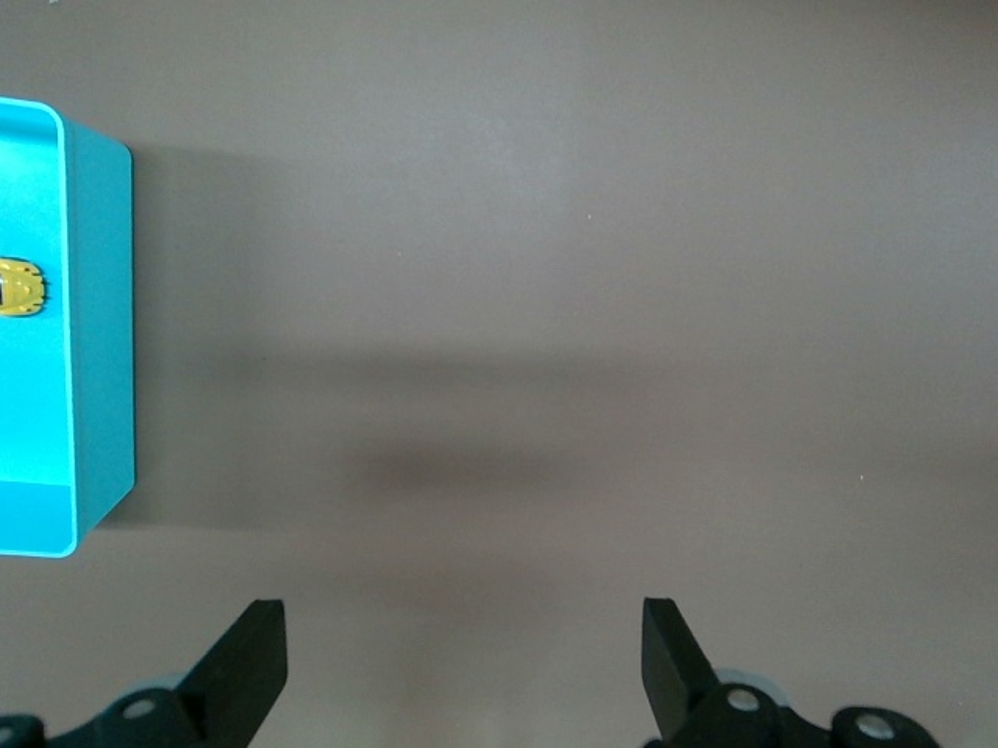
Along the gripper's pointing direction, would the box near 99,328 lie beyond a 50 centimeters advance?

Nope

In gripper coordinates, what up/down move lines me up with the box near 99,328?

Up by 7.7 centimeters

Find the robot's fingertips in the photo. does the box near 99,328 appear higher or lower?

Higher

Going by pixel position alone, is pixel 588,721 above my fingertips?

Nope

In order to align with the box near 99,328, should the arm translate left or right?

left

